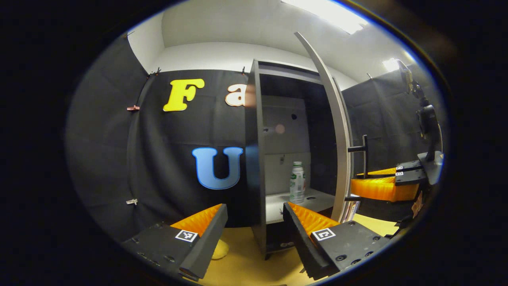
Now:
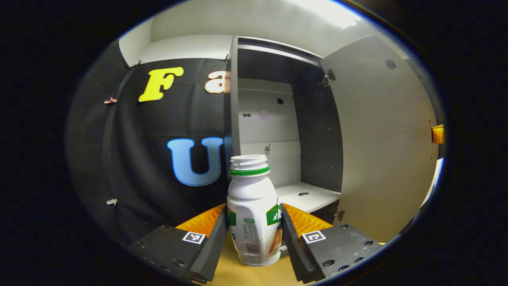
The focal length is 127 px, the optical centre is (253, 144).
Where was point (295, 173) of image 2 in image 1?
[305, 180]
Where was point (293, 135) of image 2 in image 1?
[305, 147]
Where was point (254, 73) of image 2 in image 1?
[272, 91]
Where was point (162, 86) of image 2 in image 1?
[185, 97]
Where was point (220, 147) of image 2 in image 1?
[239, 156]
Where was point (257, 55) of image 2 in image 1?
[276, 79]
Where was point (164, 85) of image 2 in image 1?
[187, 97]
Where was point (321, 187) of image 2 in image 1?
[326, 192]
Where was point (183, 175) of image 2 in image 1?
[206, 180]
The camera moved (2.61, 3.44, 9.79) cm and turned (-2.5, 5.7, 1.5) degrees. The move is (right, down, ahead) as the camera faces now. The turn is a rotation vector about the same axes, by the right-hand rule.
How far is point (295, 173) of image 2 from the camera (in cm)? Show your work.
Match in image 1: (305, 180)
Lens distortion: too large to triangulate
Estimated depth ≈ 62.2 cm
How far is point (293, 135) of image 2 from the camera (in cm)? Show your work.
Match in image 1: (305, 147)
Lens distortion: small
Without the rotation = (305, 147) rotated by (2.5, -5.7, -1.5) degrees = (291, 140)
Parallax in y = 140 - 135 = 5 px, too small to triangulate
Estimated depth ≈ 63.1 cm
